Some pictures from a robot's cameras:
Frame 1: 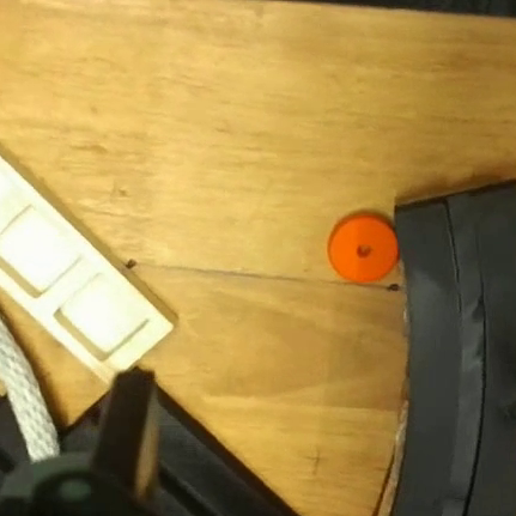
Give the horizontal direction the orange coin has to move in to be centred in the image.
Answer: Left.
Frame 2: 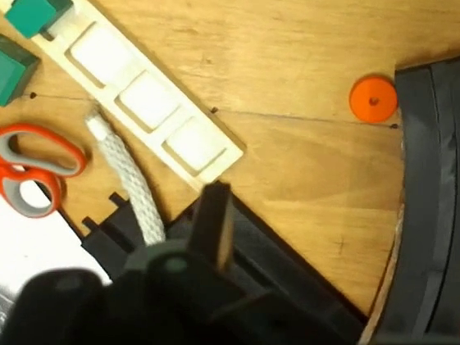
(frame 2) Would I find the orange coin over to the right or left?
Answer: Right.
